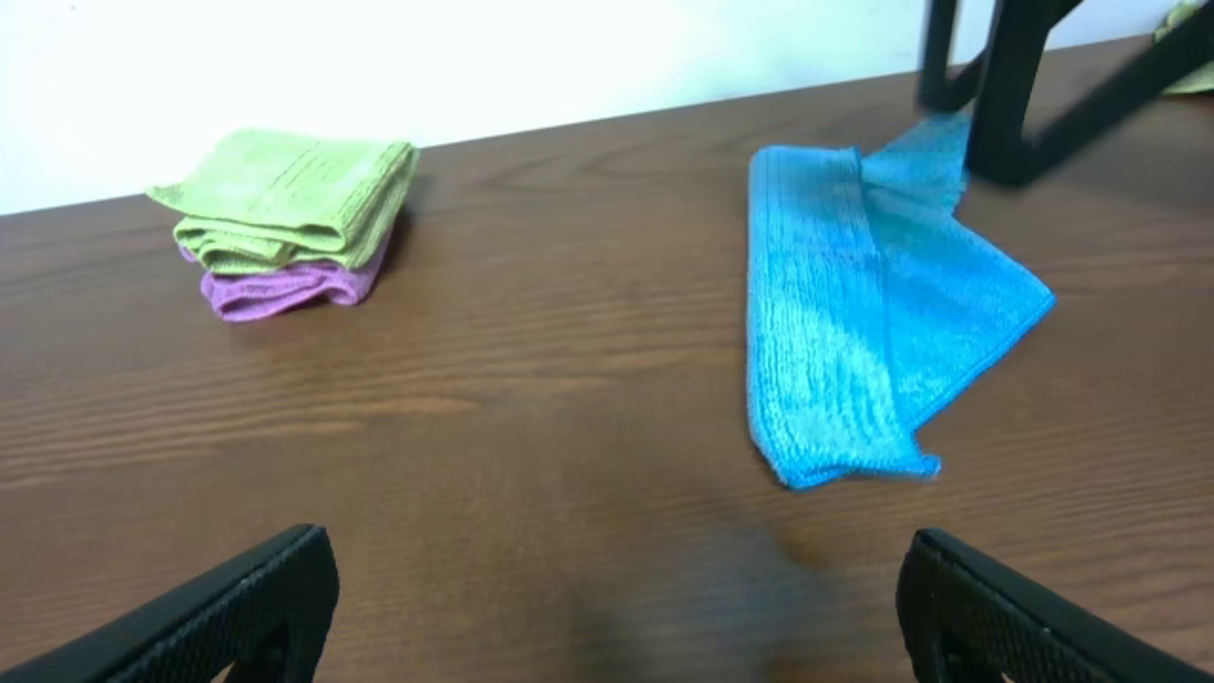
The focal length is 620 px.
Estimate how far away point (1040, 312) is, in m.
0.327
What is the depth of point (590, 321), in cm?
36.9
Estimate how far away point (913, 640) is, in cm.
9.1
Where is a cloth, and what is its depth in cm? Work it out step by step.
Location: (892, 304)
Opposite edges: (748, 316), (1042, 286)
Size in pixels = √((1042 - 748)² + (316 - 286)²) = 296 px
Actual size ≈ 16.5 cm
Distance from the camera = focal length · actual size / size in pixels = 620 · 16.5 / 296 = 34.6 cm
